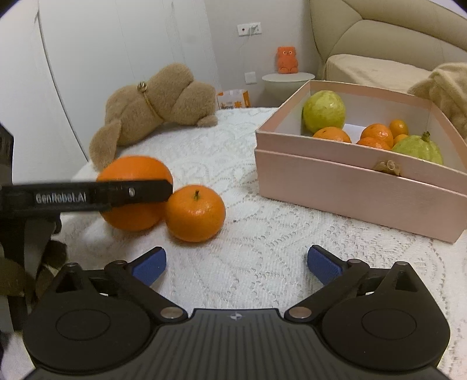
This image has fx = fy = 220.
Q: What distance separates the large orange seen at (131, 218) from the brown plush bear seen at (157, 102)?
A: about 250 millimeters
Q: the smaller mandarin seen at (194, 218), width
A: about 50 millimeters
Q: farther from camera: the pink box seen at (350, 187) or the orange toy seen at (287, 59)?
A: the orange toy
